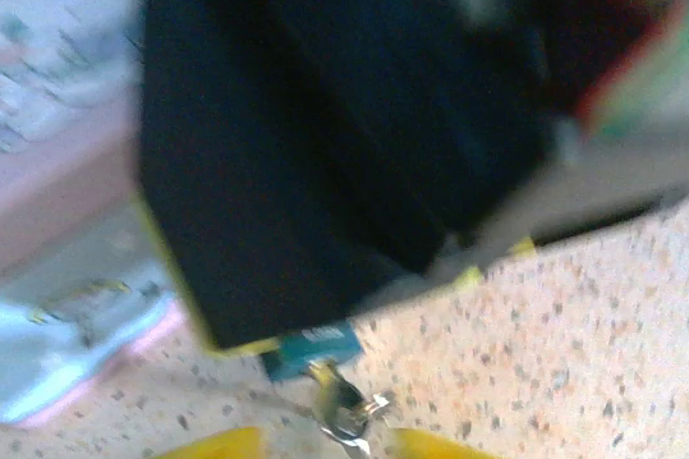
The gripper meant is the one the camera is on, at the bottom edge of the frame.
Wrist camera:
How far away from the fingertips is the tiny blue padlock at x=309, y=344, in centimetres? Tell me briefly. Approximately 2.2 centimetres.
